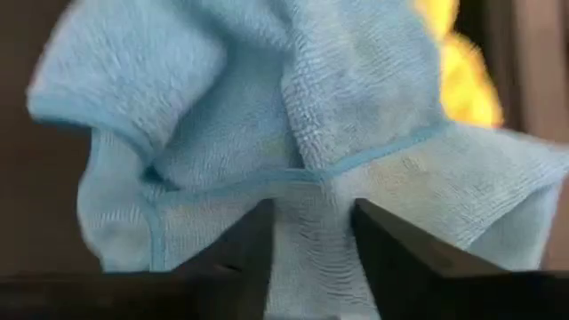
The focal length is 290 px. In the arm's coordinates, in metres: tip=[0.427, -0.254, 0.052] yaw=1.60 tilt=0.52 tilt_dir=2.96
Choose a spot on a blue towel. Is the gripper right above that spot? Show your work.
Blue towel: pixel (310, 209)
Going straight down, the gripper lands at: (314, 211)
Error right in the image ≈ -0.002 m
Error up in the image ≈ 0.001 m
Image right, in the arm's axes = (cos(yaw), sin(yaw)) = (cos(1.60), sin(1.60)) = (-0.029, 1.000)
Image up, in the arm's axes = (-sin(yaw), cos(yaw)) = (-1.000, -0.029)
Move = error right × image right + error up × image up = -0.002 × (-0.029, 1.000) + 0.001 × (-1.000, -0.029) = (-0.001, -0.002) m
New position = tip + move = (0.427, -0.254) + (-0.001, -0.002) = (0.426, -0.256) m
Length of the move = √((-0.001)² + (-0.002)²) = 0.002 m
Lined up (within 0.02 m)? 0.002 < 0.02, so yes
